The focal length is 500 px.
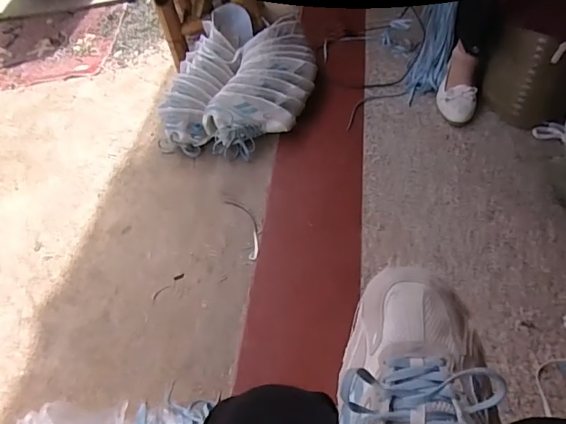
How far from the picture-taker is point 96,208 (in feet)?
4.11

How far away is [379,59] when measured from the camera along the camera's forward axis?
142.5 centimetres

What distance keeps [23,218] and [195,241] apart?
490 mm

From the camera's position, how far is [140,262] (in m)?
1.10

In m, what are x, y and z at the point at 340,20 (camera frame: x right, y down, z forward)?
(0.173, -0.576, 1.492)

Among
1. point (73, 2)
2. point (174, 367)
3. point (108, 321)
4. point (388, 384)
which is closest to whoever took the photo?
point (388, 384)

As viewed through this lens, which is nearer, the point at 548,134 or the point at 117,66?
the point at 548,134

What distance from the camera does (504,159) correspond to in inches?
45.11

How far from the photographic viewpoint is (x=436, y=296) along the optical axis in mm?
424

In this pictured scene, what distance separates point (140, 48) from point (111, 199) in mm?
750

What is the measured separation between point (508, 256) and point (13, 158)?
1.34 metres

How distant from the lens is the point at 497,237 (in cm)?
101.3

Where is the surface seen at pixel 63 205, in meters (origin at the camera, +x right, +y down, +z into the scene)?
(-0.562, -0.018, 1.267)

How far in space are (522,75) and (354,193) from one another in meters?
0.47

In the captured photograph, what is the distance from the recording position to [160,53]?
1.72 metres

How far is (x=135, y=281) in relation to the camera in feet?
3.49

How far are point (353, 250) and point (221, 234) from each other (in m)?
0.30

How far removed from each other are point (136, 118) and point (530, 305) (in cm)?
113.4

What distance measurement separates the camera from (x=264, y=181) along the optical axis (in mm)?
1176

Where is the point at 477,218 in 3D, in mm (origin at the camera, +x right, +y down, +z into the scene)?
(412, 13, 1048)

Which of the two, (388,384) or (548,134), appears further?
(548,134)

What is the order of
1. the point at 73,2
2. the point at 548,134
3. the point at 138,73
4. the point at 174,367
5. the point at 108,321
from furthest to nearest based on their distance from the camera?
the point at 73,2, the point at 138,73, the point at 548,134, the point at 108,321, the point at 174,367

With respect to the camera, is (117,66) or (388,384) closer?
(388,384)
